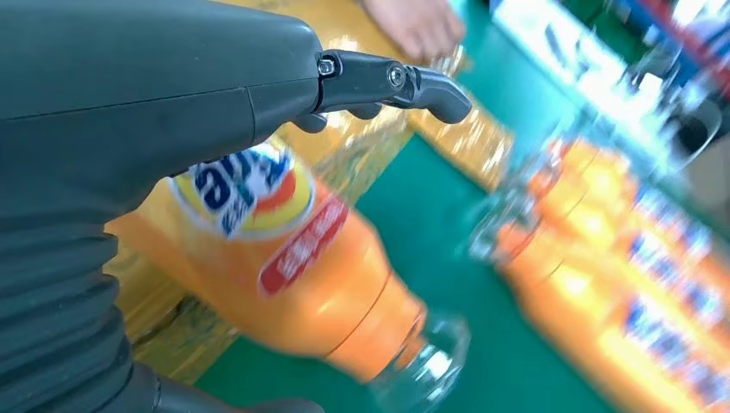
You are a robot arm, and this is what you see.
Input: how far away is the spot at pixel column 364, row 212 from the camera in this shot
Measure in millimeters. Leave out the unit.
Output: 275
